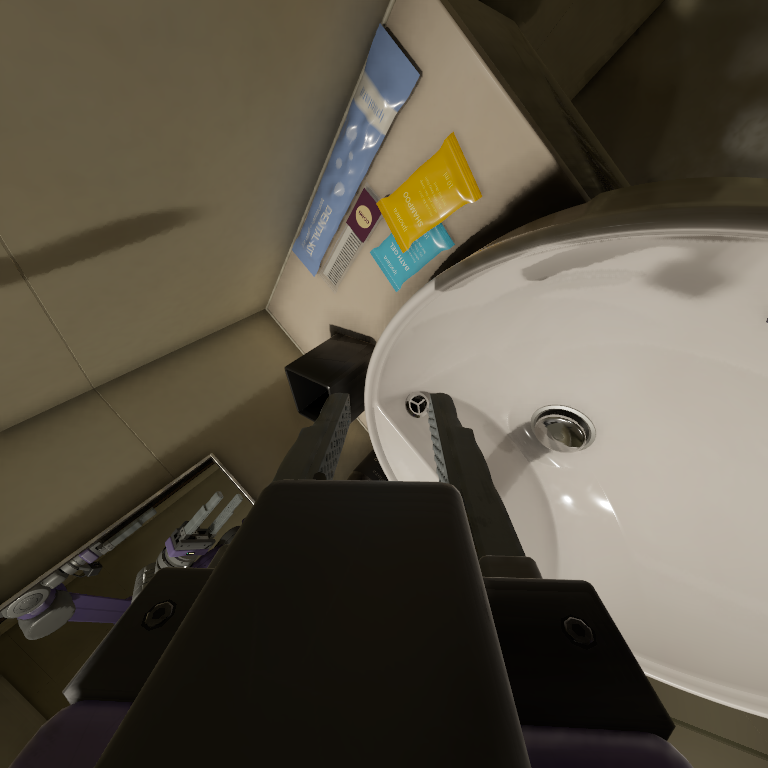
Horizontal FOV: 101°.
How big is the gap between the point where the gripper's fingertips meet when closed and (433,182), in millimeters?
210

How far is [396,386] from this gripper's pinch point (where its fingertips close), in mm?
205

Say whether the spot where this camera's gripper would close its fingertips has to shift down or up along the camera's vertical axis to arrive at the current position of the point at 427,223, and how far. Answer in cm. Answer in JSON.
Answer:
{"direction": "up", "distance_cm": 15.8}

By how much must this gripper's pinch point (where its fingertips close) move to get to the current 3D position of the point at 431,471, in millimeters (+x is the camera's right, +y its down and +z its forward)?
(54, 93, 210)

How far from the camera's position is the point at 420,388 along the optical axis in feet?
1.280

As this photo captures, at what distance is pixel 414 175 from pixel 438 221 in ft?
0.139

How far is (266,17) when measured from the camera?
0.179m

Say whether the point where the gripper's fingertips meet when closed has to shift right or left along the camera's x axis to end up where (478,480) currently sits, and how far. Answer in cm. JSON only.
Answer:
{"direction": "right", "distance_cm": 2.6}

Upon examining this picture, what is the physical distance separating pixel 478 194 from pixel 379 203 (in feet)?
0.313

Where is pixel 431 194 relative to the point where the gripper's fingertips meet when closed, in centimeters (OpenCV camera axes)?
(3.8, -17.5, 10.1)

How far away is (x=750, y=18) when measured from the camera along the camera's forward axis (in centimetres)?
56.6

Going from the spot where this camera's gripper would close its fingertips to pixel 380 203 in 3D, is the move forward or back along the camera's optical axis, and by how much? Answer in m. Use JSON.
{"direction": "forward", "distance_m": 0.131}

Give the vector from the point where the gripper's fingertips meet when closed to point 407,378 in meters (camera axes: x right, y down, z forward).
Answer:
(0.025, -0.019, 0.203)

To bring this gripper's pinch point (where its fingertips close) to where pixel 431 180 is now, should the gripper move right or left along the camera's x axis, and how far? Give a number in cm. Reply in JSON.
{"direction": "right", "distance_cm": 3.7}

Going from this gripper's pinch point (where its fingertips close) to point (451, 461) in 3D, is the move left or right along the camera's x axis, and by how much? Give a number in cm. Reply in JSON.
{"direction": "right", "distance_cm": 2.0}

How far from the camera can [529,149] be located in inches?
8.72

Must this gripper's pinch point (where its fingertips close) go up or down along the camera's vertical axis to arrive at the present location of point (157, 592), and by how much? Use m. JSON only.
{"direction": "down", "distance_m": 0.025}

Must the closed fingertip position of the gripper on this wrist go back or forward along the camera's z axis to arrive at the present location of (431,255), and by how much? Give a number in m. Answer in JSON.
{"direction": "forward", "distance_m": 0.135}

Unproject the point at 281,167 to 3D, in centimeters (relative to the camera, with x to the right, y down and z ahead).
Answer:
(-9.3, -19.7, 28.5)

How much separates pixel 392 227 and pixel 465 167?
0.269 feet
